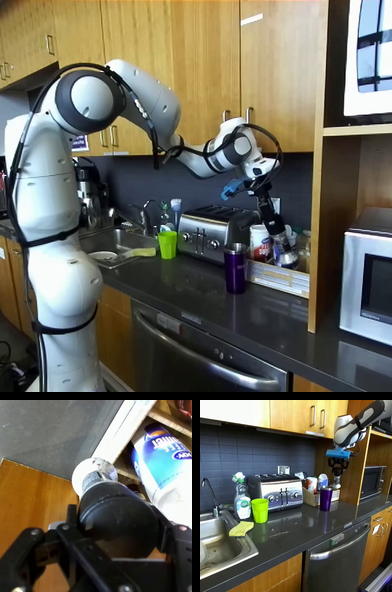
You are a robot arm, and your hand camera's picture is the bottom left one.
Q1. Find the depth of point (94, 548). I need it in metres.
A1. That's 0.094 meters.

Q2. Check which of point (40, 511) and the black lid at pixel (116, 512) is farther from the camera.
A2. Probably point (40, 511).

Q3. Find which of the blue creamer container at pixel (170, 458) and the wooden cabinet panel at pixel (26, 504) lies farther from the camera.
A3. The wooden cabinet panel is deeper.

Q4. what is distance of point (148, 458) to the camera
I need it in metres.
A4. The depth is 0.280 meters.

